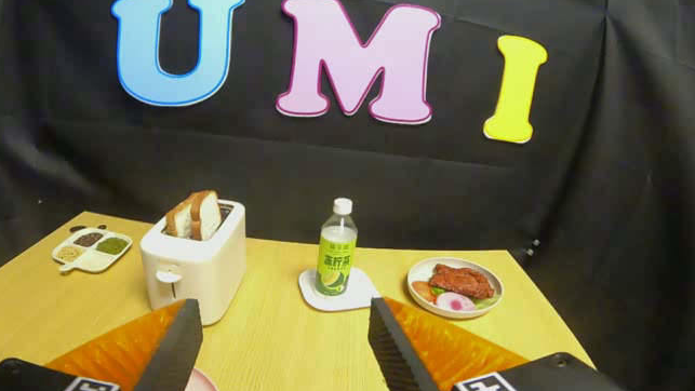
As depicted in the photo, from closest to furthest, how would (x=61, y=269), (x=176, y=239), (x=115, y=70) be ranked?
(x=176, y=239), (x=61, y=269), (x=115, y=70)

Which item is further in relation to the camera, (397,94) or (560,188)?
(560,188)

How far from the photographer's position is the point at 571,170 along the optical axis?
90.2 cm

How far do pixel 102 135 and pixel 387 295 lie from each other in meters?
0.826

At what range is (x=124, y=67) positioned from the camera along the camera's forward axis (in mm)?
688

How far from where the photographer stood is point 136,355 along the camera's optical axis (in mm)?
91

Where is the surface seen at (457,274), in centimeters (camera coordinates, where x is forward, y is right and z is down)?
(66.4, 22.1, 18.1)

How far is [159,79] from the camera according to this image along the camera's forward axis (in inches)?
28.02

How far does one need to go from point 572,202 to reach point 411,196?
50.9cm

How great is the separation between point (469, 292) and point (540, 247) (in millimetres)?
528

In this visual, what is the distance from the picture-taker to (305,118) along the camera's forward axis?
78.6 centimetres

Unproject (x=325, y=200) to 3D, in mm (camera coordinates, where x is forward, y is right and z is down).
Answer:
(871, -52, 14)

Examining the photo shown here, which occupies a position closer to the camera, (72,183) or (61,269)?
(61,269)

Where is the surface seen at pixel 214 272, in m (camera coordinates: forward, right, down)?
(0.481, -0.189, 0.133)

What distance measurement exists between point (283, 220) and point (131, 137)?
468 mm

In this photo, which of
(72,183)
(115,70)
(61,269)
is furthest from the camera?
(72,183)

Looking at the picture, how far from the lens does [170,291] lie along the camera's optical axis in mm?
469

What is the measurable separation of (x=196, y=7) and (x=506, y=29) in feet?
2.490

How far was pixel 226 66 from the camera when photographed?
71.9 centimetres

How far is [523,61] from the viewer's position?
770 mm

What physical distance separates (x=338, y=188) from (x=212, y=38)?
20.04 inches

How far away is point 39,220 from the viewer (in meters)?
0.828

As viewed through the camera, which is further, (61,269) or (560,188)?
(560,188)
